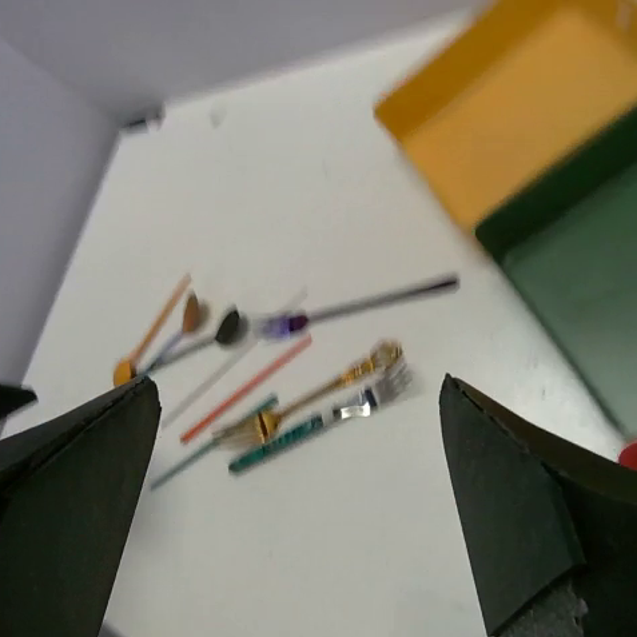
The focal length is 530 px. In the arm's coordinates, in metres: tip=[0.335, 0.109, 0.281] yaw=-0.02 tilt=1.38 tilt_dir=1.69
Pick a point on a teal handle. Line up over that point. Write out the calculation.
Teal handle: at (314, 423)
Where the gripper would land: (541, 499)
Offset right in the picture ≈ -0.182 m
Offset up in the picture ≈ 0.077 m
Picture right, in the arm's axes = (cos(yaw), sin(yaw)) = (cos(-0.02), sin(-0.02)) = (1.000, -0.020)
Picture up, in the arm's axes = (-sin(yaw), cos(yaw)) = (0.020, 1.000)
Move = offset right × picture right + offset up × picture up = -0.182 × (1.000, -0.020) + 0.077 × (0.020, 1.000) = (-0.180, 0.081) m
Target = tip + move = (0.335, 0.109) + (-0.180, 0.081) = (0.155, 0.190) m
Distance to move = √((-0.180)² + 0.081²) = 0.197 m
Lined up already (within 0.02 m)? 0.197 ≥ 0.02, so no
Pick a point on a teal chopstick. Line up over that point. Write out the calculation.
Teal chopstick: at (270, 401)
Where the gripper would land: (541, 499)
Offset right in the picture ≈ -0.237 m
Offset up in the picture ≈ 0.109 m
Picture right, in the arm's axes = (cos(yaw), sin(yaw)) = (cos(-0.02), sin(-0.02)) = (1.000, -0.020)
Picture up, in the arm's axes = (-sin(yaw), cos(yaw)) = (0.020, 1.000)
Move = offset right × picture right + offset up × picture up = -0.237 × (1.000, -0.020) + 0.109 × (0.020, 1.000) = (-0.235, 0.114) m
Target = tip + move = (0.335, 0.109) + (-0.235, 0.114) = (0.100, 0.223) m
Distance to move = √((-0.235)² + 0.114²) = 0.261 m
Lined up already (within 0.02 m)? 0.261 ≥ 0.02, so no
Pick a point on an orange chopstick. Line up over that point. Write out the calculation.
Orange chopstick: at (305, 341)
Where the gripper would land: (541, 499)
Offset right in the picture ≈ -0.196 m
Offset up in the picture ≈ 0.164 m
Picture right, in the arm's axes = (cos(yaw), sin(yaw)) = (cos(-0.02), sin(-0.02)) = (1.000, -0.020)
Picture up, in the arm's axes = (-sin(yaw), cos(yaw)) = (0.020, 1.000)
Move = offset right × picture right + offset up × picture up = -0.196 × (1.000, -0.020) + 0.164 × (0.020, 1.000) = (-0.193, 0.168) m
Target = tip + move = (0.335, 0.109) + (-0.193, 0.168) = (0.142, 0.277) m
Distance to move = √((-0.193)² + 0.168²) = 0.256 m
Lined up already (within 0.02 m)? 0.256 ≥ 0.02, so no
